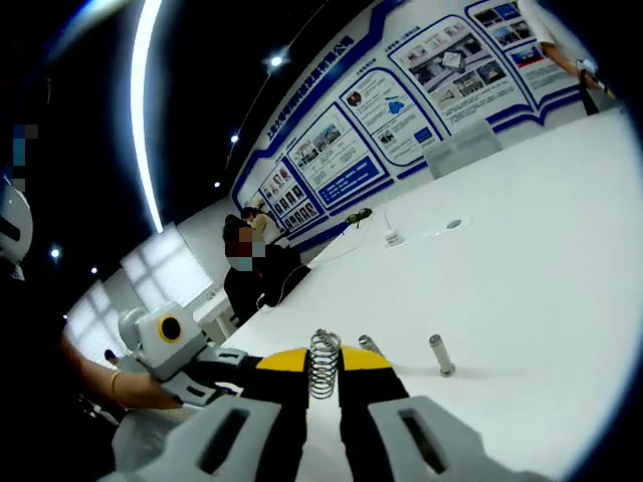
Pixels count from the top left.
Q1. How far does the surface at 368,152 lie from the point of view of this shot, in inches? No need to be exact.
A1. 87 in.

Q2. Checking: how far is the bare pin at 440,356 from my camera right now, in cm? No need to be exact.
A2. 15 cm.

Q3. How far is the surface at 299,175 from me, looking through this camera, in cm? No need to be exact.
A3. 304 cm.

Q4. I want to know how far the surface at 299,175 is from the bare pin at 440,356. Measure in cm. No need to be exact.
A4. 316 cm.

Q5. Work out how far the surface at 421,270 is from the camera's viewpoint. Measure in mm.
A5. 369 mm.

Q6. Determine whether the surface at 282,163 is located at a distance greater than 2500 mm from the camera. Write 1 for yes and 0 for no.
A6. 1

